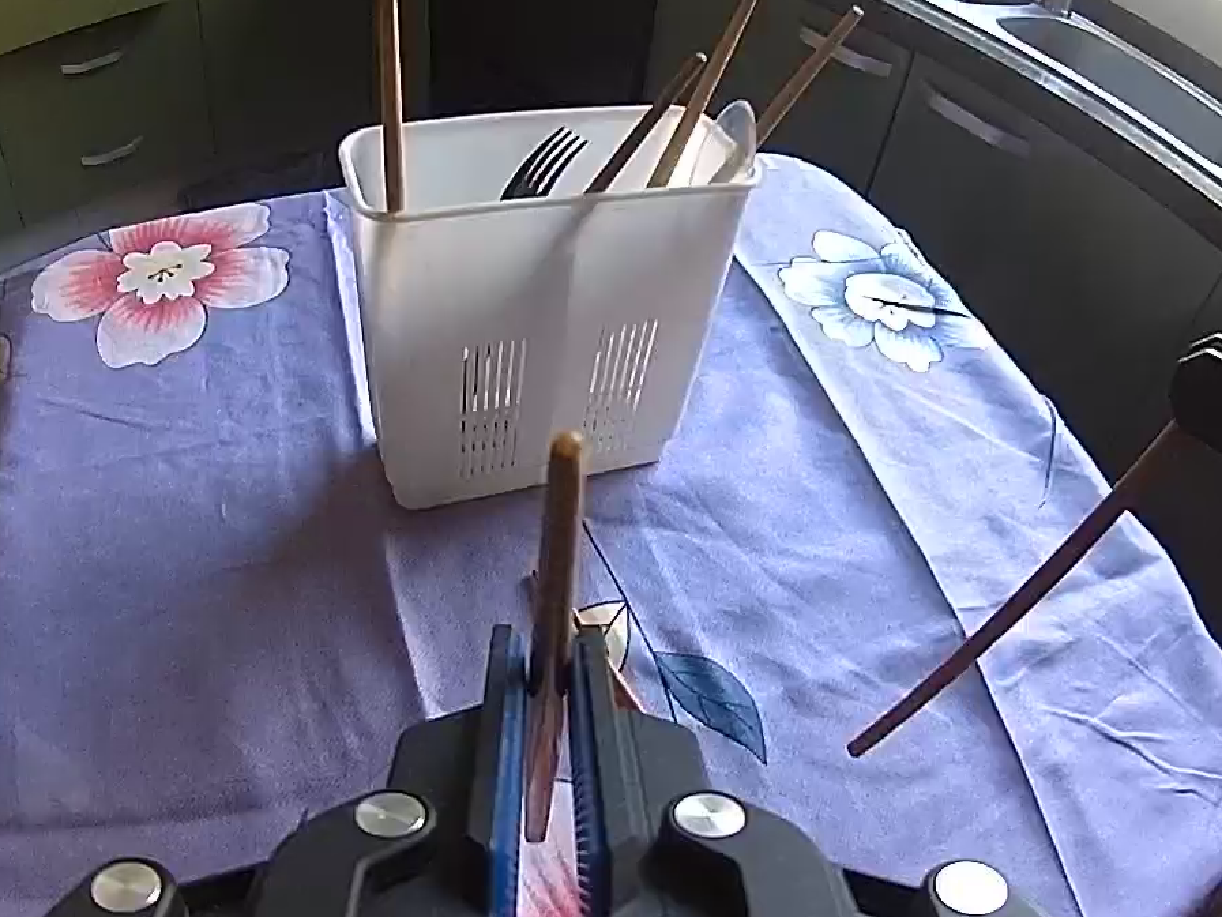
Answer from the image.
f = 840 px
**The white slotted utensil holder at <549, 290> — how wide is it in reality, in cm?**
13.5 centimetres

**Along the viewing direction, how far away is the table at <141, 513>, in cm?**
35.2 centimetres

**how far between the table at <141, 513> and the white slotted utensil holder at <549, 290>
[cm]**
21.3 centimetres

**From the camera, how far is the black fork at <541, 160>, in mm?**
308 millimetres

